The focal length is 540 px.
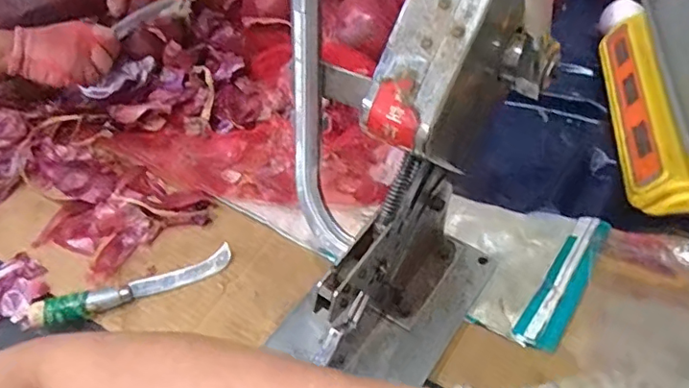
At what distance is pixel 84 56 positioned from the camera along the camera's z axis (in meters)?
0.65

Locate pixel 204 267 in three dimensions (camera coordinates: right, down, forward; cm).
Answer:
(-15.1, 8.0, 58.7)

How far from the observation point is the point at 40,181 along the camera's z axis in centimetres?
64.5

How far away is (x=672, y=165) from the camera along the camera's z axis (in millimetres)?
546

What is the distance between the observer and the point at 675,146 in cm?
55.2

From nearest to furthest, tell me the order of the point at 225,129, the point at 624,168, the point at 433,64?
the point at 433,64, the point at 624,168, the point at 225,129

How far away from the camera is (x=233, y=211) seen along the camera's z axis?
629mm

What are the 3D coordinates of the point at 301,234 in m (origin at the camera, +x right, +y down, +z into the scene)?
(-0.048, 0.046, 0.613)

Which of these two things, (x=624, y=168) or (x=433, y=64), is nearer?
(x=433, y=64)

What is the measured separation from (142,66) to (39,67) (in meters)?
0.12

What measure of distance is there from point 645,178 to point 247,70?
1.614 ft

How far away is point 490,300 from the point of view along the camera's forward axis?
560 mm

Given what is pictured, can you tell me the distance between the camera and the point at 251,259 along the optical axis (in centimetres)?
59.8

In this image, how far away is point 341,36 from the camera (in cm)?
69.1

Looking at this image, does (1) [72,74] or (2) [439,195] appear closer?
(2) [439,195]

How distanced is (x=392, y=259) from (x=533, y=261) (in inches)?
7.75

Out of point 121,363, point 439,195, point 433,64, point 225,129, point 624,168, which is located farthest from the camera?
point 225,129

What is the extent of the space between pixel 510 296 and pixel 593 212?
144mm

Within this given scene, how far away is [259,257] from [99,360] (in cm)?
35.1

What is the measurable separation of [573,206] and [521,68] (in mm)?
264

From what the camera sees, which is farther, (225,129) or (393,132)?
(225,129)

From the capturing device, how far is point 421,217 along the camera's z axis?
0.49 metres

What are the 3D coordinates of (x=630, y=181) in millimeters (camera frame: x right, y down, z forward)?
(310, -14, 585)
